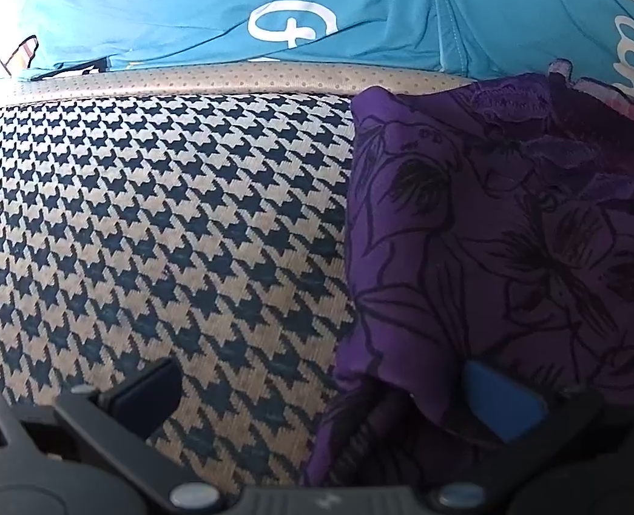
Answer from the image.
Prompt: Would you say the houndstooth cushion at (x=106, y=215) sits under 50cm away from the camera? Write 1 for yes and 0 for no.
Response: 1

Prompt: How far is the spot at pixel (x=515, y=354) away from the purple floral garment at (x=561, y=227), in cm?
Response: around 7.9cm

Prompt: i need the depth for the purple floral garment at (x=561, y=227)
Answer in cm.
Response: around 19.9cm

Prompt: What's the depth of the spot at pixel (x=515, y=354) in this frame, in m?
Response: around 0.159m

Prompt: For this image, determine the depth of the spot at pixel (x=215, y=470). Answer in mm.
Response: around 167mm

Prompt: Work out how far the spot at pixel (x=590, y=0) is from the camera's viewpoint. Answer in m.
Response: around 0.255m

